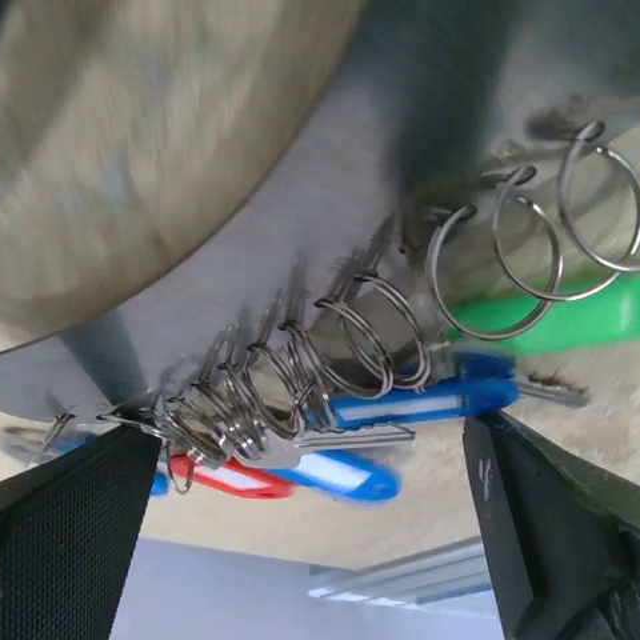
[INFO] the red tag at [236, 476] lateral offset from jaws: left: 1 inch
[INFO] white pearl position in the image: not visible
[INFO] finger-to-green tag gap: 3 inches
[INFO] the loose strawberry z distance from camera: no loose strawberry in view
